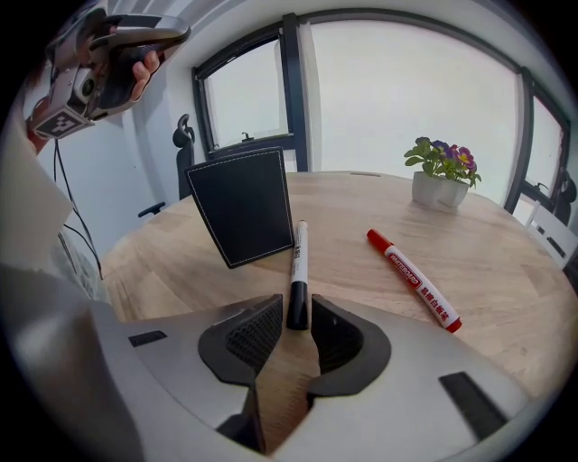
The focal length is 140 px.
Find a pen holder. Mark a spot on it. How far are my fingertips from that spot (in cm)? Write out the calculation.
Where the fingertips would meet: at (287, 294), depth ≈ 10.7 cm
Pen holder: at (239, 191), depth ≈ 11.3 cm
Ahead = object depth - fingertip depth = 11.3 - 10.7 = 0.6 cm
Right of the fingertips ≈ -4.2 cm
Down from the fingertips ≈ -8.7 cm
Distance = √(ahead² + right² + down²) = √(0.6² + (-4.2)² + (-8.7)²) = 9.7 cm
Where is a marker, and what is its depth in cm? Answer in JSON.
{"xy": [382, 245], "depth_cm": 14.5}
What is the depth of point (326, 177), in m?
0.47
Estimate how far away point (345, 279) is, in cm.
12.8
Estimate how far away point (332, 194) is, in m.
0.32
